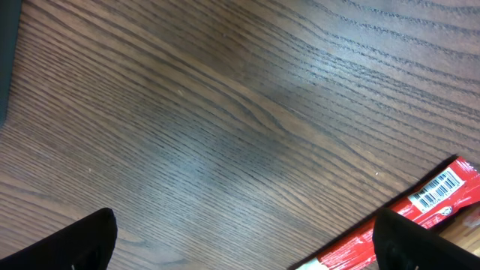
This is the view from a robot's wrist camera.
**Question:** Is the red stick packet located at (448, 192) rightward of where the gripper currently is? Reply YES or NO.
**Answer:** YES

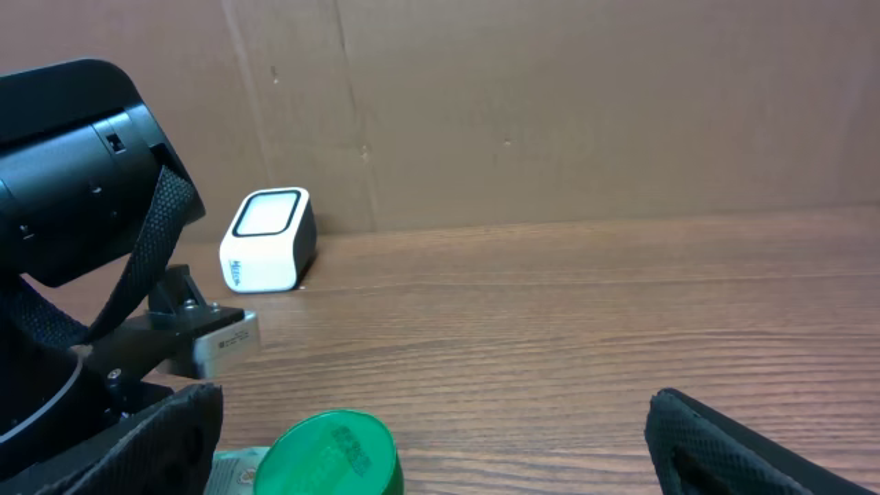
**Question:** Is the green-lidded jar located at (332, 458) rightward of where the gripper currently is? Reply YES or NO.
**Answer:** NO

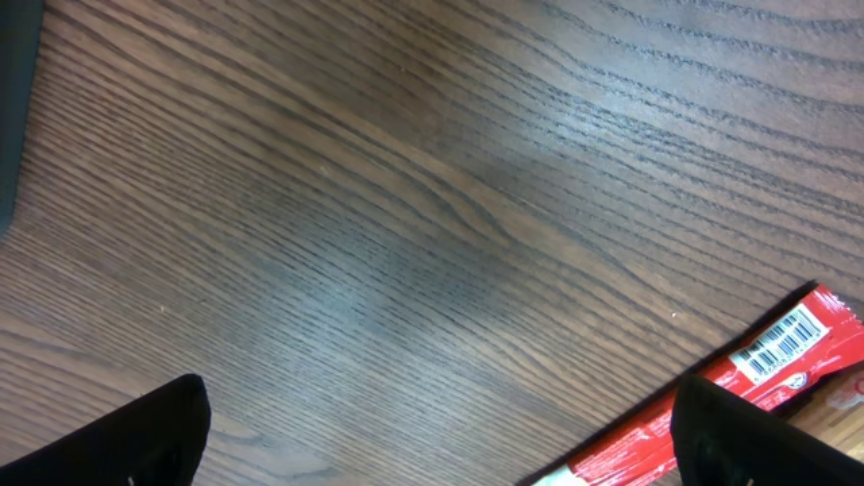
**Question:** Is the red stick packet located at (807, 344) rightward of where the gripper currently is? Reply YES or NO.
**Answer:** YES

